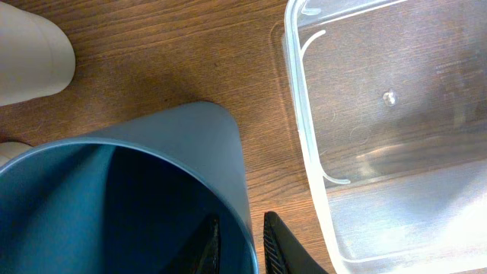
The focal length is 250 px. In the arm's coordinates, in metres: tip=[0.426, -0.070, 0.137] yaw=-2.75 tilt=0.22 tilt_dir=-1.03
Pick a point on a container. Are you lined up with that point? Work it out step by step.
Container: pixel (386, 57)
Where the gripper would land: (248, 137)
Gap right in the image ≈ 0.119 m
Gap up in the image ≈ 0.074 m
Image right, in the arm's axes = (cos(yaw), sin(yaw)) = (cos(-2.75), sin(-2.75)) = (-0.924, -0.382)
Image up, in the arm's axes = (-sin(yaw), cos(yaw)) = (0.382, -0.924)
Move = gap right · image right + gap up · image up = 0.119 · (-0.924, -0.382) + 0.074 · (0.382, -0.924) = (-0.082, -0.114) m
Target = tip + move = (0.426, -0.070) + (-0.082, -0.114) = (0.344, -0.184) m
Distance to move = √((-0.082)² + (-0.114)²) = 0.140 m
Lined up (within 0.02 m)? 0.140 ≥ 0.02, so no
